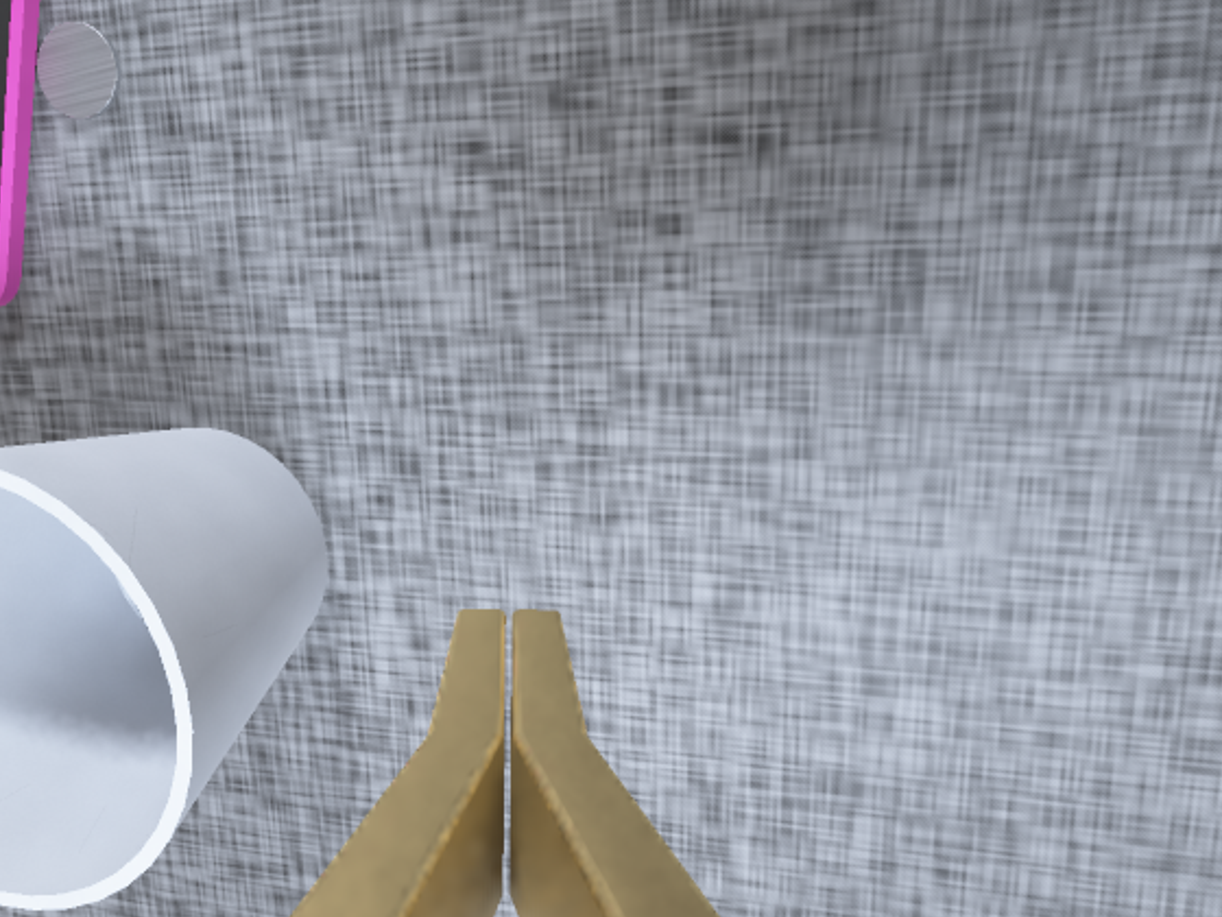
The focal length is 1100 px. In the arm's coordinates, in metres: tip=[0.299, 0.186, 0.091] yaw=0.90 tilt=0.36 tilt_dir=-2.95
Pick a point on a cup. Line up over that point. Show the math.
Cup: pixel (42, 651)
Going straight down, the gripper lands at: (658, 455)
Gap right in the picture ≈ -0.135 m
Gap up in the picture ≈ -0.050 m
Picture right, in the arm's axes = (cos(yaw), sin(yaw)) = (cos(0.90), sin(0.90)) = (0.622, 0.783)
Picture up, in the arm's axes = (-sin(yaw), cos(yaw)) = (-0.783, 0.622)
Move = gap right × picture right + gap up × picture up = -0.135 × (0.622, 0.783) + (-0.050) × (-0.783, 0.622) = (-0.045, -0.137) m
Target = tip + move = (0.299, 0.186) + (-0.045, -0.137) = (0.254, 0.049) m
Length of the move = √((-0.045)² + (-0.137)²) = 0.144 m
Lined up to begin with (within 0.02 m)? 0.144 ≥ 0.02, so no
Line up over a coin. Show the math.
Coin: pixel (79, 70)
Going straight down, the gripper lands at: (658, 455)
Gap right in the picture ≈ -0.134 m
Gap up in the picture ≈ 0.079 m
Picture right, in the arm's axes = (cos(yaw), sin(yaw)) = (cos(0.90), sin(0.90)) = (0.622, 0.783)
Picture up, in the arm's axes = (-sin(yaw), cos(yaw)) = (-0.783, 0.622)
Move = gap right × picture right + gap up × picture up = -0.134 × (0.622, 0.783) + 0.079 × (-0.783, 0.622) = (-0.145, -0.056) m
Target = tip + move = (0.299, 0.186) + (-0.145, -0.056) = (0.154, 0.130) m
Length of the move = √((-0.145)² + (-0.056)²) = 0.155 m
Lined up to begin with (within 0.02 m)? 0.155 ≥ 0.02, so no
